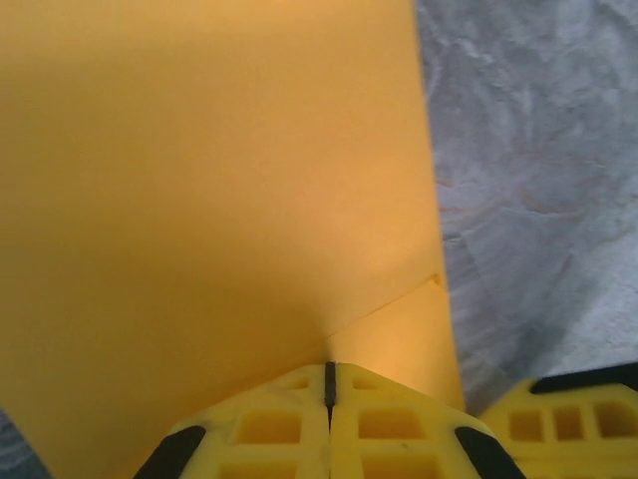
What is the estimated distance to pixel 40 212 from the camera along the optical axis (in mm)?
59

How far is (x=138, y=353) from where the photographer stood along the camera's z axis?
7.0cm

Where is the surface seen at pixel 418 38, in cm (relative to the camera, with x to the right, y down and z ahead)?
(2.3, -4.9, 9.5)

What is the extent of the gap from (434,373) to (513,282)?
0.046 m

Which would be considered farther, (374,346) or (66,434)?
(374,346)

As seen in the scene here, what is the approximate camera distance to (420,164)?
0.101m

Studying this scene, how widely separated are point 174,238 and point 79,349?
2.4 centimetres

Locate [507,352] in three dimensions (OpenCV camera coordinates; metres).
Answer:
(0.067, 0.041, 0.142)

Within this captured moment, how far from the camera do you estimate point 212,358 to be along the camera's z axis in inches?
3.06

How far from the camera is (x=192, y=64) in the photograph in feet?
0.219

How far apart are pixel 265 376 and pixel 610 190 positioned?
0.549ft

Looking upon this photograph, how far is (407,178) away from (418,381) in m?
0.059

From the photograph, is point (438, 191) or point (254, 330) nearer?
point (254, 330)

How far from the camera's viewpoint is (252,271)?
3.13 inches

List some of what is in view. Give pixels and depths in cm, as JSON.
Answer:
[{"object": "paper", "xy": [199, 199], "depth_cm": 7.1}]

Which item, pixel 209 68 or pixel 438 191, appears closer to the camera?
pixel 209 68

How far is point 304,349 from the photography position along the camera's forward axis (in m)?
0.090

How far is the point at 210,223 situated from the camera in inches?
2.88
